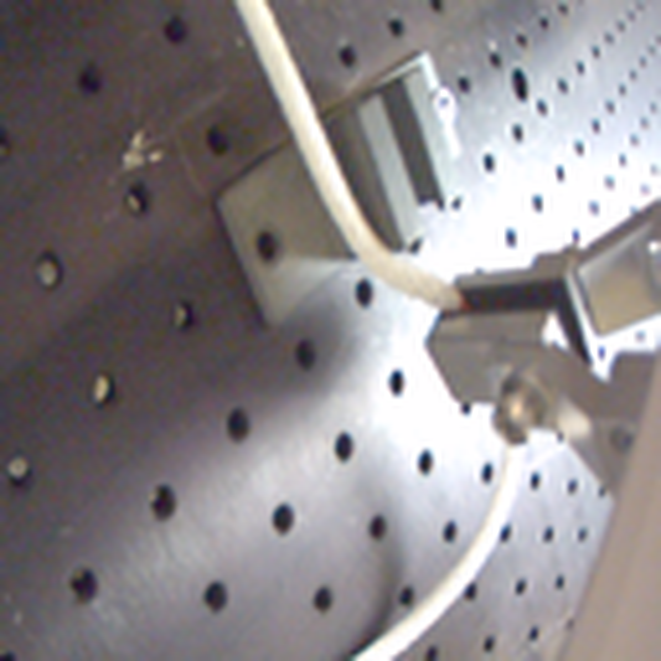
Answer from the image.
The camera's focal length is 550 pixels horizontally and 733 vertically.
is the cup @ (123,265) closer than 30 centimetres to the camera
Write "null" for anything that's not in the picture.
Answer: null
